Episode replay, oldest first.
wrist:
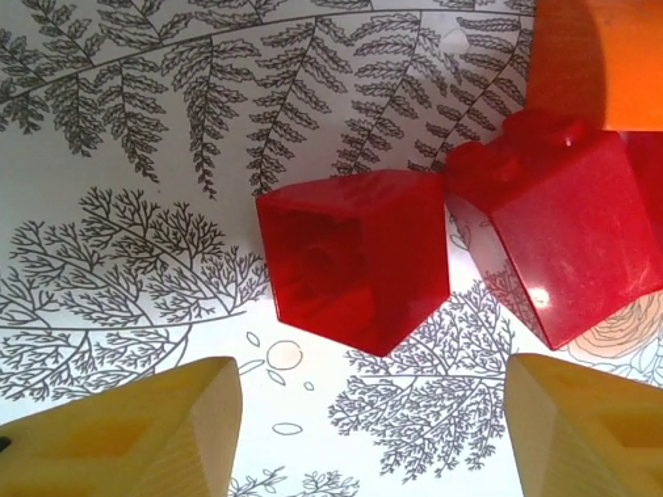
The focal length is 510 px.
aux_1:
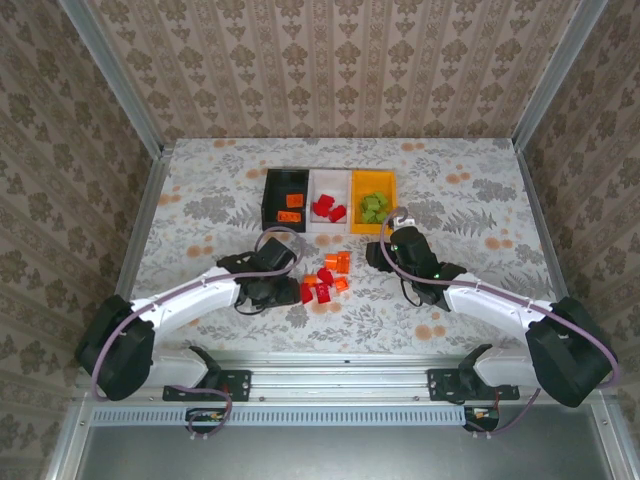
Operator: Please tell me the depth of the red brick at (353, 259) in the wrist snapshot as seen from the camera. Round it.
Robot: 0.11 m
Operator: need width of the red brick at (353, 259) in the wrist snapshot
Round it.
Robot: 0.04 m
